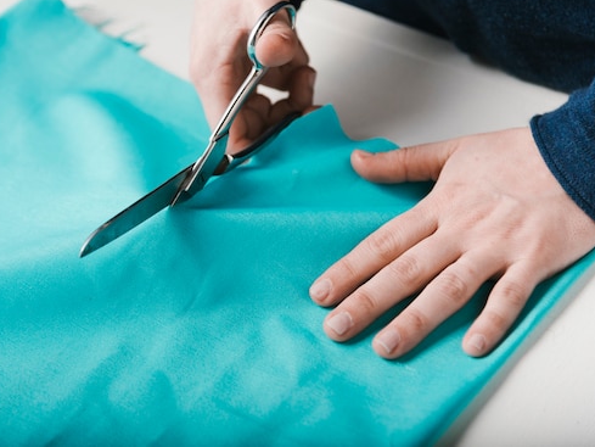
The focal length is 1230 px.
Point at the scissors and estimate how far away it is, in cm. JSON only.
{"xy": [208, 157], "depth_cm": 71.3}
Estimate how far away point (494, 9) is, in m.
0.815
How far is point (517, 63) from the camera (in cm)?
82.3
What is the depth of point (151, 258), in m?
0.689
